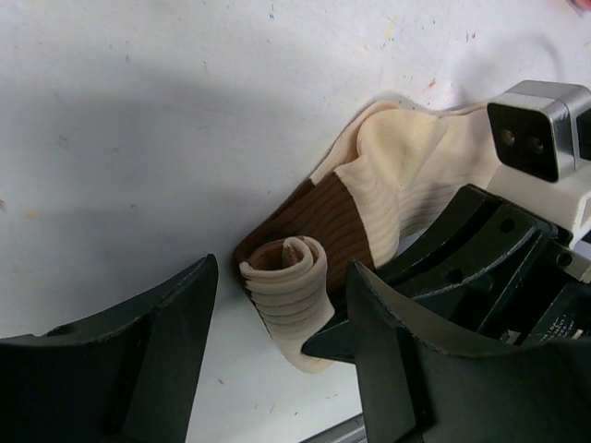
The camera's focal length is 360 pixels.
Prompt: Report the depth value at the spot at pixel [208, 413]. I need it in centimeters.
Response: Roughly 18.5 centimeters

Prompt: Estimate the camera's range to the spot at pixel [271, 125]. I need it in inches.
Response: Roughly 5.8 inches

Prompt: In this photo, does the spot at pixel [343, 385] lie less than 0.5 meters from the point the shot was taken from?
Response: Yes

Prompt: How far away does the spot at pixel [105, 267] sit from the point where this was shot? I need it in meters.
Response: Roughly 0.126 meters

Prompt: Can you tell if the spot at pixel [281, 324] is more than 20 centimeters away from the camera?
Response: No

